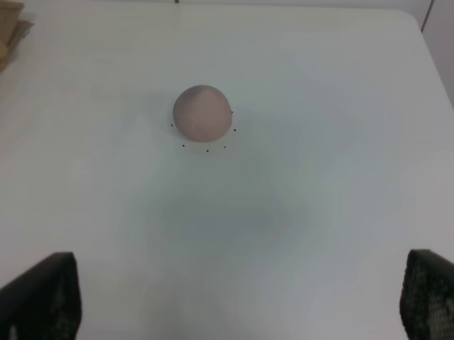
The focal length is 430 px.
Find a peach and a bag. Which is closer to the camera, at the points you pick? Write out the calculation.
Peach: pixel (203, 111), depth: about 47.1 cm
Bag: pixel (10, 32), depth: about 56.4 cm
Compare the depths: 47.1 < 56.4
Closer to the camera: peach
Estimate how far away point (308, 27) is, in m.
0.66
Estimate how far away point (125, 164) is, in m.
0.47
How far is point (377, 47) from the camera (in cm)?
63.6
